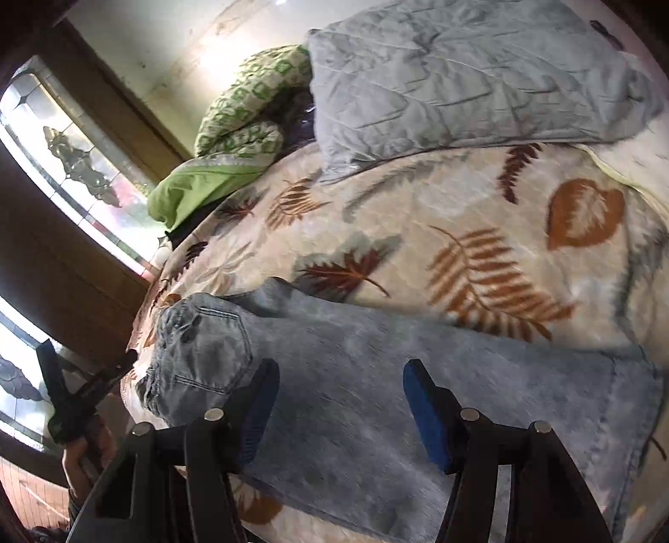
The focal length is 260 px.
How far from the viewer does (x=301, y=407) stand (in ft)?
0.76

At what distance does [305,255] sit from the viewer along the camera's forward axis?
382mm

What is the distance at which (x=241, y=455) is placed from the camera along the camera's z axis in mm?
62

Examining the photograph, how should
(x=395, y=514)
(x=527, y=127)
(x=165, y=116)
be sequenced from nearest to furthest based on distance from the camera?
(x=395, y=514) → (x=527, y=127) → (x=165, y=116)

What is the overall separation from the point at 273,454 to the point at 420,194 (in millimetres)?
369

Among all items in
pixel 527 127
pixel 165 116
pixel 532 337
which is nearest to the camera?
pixel 532 337

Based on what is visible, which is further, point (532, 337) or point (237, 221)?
point (237, 221)

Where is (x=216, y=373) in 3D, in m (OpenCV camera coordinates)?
(-0.149, 0.125, 0.288)

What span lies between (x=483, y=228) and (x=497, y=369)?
172mm

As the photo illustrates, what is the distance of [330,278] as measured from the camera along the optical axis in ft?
1.09

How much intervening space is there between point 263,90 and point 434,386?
2.156 feet

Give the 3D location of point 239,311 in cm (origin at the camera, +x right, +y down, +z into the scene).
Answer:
(-12.1, 5.0, 31.6)

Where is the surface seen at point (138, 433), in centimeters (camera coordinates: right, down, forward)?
(-6.4, 5.0, 5.4)

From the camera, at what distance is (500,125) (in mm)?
280

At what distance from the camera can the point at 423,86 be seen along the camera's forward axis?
29.8 centimetres

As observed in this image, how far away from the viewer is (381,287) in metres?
0.29

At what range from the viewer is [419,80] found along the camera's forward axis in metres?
0.30

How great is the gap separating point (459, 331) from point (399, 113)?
1.055 ft

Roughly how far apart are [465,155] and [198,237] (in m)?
0.60

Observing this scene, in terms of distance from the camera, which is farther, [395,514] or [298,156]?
[298,156]

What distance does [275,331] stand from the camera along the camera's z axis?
27.2 centimetres

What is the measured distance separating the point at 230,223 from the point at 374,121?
1.304 ft

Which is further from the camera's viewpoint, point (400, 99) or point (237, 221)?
point (237, 221)
